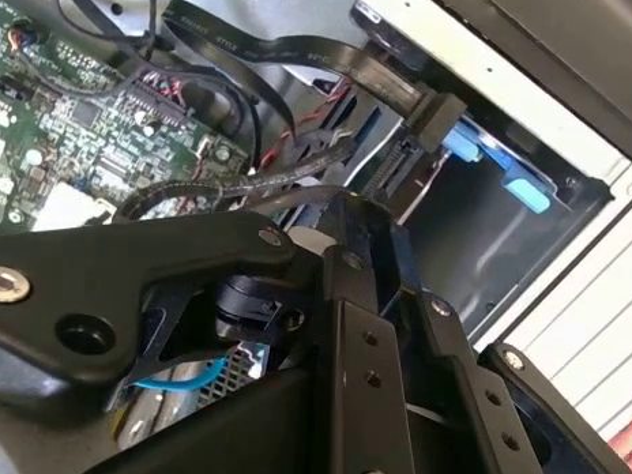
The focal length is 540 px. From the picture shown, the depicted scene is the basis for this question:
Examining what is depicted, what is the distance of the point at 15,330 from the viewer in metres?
0.07

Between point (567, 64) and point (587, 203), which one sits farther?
point (587, 203)

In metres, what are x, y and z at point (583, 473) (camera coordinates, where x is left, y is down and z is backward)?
(-0.048, 0.043, -0.093)

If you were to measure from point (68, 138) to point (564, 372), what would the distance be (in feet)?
1.24

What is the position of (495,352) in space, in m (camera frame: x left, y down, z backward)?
(-0.039, 0.025, -0.115)

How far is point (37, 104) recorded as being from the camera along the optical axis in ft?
0.97

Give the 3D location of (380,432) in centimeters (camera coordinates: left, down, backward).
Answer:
(-0.9, 2.7, -7.4)

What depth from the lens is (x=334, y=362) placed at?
0.08 meters

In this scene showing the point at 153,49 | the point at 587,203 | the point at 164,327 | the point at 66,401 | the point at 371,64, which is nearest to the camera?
the point at 66,401

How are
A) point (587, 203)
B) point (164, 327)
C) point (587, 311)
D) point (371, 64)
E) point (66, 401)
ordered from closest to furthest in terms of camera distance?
point (66, 401), point (164, 327), point (371, 64), point (587, 203), point (587, 311)

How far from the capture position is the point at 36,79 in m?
0.29

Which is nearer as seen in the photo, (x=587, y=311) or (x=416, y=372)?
(x=416, y=372)

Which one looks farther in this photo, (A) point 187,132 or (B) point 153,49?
(A) point 187,132

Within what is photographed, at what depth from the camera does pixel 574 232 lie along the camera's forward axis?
172 millimetres

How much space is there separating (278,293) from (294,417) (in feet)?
0.11

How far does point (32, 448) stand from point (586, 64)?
0.496 ft

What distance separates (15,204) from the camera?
0.32m

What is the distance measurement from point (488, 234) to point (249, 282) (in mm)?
143

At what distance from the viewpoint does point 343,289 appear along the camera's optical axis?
10.7 centimetres

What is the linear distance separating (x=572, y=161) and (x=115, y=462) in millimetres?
144

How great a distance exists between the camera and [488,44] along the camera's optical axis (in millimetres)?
143

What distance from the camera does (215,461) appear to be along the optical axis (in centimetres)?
6.7

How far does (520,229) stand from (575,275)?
0.636ft
